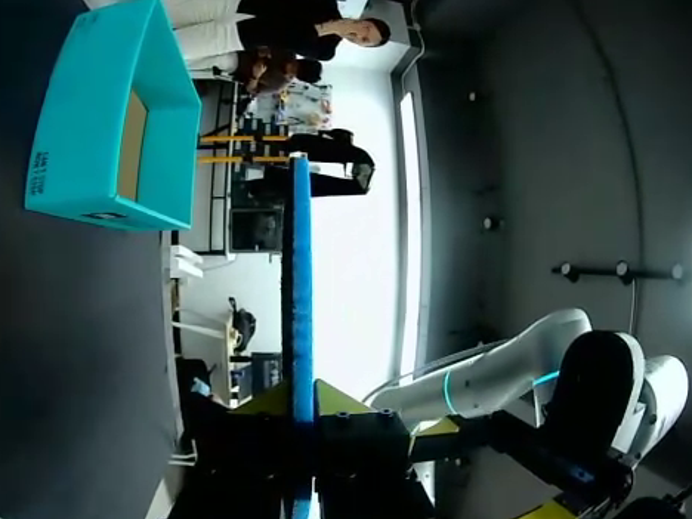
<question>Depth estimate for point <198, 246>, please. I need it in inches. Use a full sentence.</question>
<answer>Point <198, 246> has a depth from the camera of 107.1 in.</answer>
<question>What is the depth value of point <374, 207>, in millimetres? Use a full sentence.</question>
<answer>Point <374, 207> is at a depth of 3284 mm.</answer>
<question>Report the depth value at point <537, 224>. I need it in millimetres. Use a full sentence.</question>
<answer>Seen from the camera, point <537, 224> lies at a depth of 2358 mm.</answer>
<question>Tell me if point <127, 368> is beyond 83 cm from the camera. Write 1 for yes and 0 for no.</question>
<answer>0</answer>
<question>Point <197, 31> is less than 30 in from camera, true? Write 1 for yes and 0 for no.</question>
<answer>0</answer>
